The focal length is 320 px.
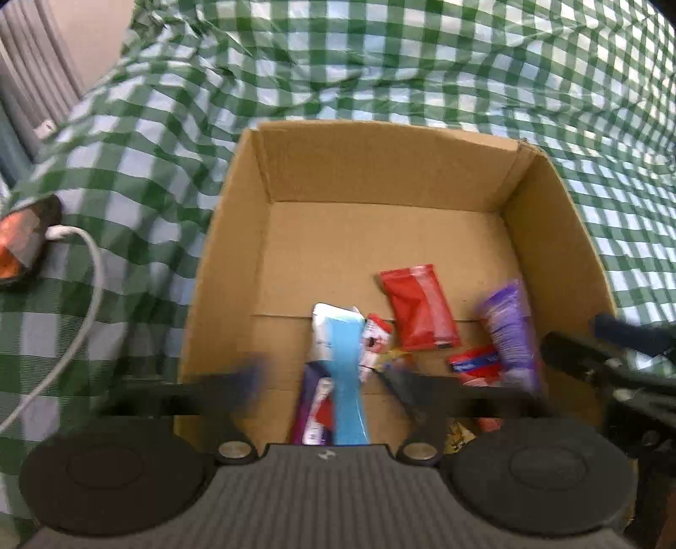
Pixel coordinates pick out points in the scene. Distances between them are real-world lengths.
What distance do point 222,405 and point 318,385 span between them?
0.154 meters

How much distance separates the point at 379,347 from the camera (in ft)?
0.810

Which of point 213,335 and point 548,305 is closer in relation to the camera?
point 213,335

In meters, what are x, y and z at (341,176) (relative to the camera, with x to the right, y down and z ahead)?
(0.012, -0.102, 0.293)

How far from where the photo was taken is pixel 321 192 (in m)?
0.311

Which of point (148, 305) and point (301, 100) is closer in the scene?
point (148, 305)

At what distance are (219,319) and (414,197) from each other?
0.228 metres

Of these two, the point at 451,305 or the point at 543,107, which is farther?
the point at 543,107

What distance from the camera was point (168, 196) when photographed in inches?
11.00

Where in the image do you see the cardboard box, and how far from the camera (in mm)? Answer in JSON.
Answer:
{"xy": [220, 270], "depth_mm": 197}

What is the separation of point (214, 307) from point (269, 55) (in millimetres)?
422

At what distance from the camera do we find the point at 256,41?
1.212ft

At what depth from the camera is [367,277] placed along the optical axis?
11.14 inches

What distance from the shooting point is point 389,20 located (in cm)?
35.6

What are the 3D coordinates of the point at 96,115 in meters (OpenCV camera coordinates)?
(-0.255, -0.183, 0.237)

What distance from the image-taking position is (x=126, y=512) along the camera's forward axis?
0.034 meters

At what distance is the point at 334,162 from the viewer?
279 mm

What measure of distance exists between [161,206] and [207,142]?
0.142 metres
